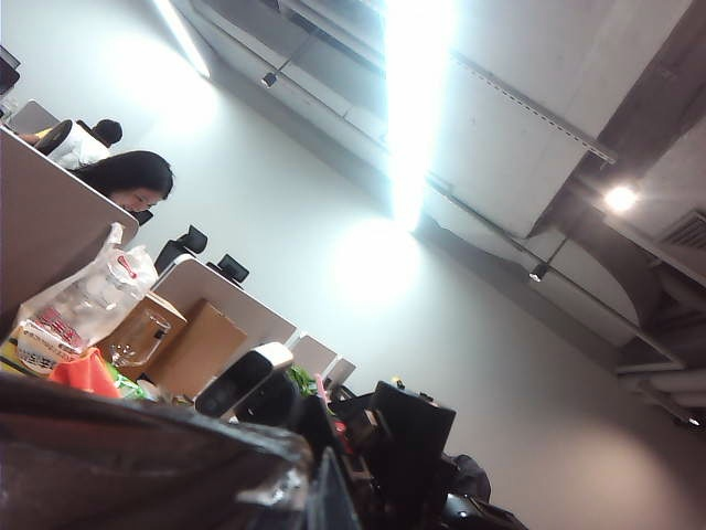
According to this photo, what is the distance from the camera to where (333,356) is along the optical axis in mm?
3223

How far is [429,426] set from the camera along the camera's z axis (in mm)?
338

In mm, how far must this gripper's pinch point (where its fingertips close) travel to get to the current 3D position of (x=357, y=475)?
179

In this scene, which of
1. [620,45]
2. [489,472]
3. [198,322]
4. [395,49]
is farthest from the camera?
[489,472]

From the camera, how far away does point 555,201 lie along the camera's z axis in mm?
3835

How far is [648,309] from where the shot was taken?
4033 millimetres

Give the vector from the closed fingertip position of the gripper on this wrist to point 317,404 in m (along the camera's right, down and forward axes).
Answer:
(-0.016, 0.040, 0.187)

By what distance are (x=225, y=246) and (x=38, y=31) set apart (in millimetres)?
2431

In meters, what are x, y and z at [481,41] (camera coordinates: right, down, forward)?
(0.595, -1.126, 2.518)

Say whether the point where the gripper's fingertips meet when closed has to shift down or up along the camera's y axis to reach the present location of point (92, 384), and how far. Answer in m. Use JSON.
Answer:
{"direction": "down", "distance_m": 0.152}

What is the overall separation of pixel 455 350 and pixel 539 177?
203.8 cm

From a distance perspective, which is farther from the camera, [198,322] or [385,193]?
[385,193]

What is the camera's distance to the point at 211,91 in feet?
17.988

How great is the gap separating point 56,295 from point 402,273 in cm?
417.3

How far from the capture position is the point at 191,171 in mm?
5117

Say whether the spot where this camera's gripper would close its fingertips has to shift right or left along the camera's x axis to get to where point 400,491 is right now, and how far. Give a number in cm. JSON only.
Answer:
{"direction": "right", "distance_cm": 3.5}

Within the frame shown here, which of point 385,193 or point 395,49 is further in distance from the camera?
point 385,193

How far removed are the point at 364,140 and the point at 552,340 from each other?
8.502 ft

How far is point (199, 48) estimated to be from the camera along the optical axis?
17.796 ft

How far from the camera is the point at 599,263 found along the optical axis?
12.816 feet

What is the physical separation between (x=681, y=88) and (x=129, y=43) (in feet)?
15.960

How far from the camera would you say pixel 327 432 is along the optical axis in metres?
0.269

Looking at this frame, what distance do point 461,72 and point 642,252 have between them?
7.472 feet

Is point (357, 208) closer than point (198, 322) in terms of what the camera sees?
No

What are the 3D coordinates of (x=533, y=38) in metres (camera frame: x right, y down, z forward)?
(0.777, -1.039, 2.290)

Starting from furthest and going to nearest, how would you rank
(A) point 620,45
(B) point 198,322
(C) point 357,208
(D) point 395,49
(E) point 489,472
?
(C) point 357,208
(E) point 489,472
(D) point 395,49
(A) point 620,45
(B) point 198,322

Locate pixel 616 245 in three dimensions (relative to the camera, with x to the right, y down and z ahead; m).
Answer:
(1.996, -0.164, 3.960)
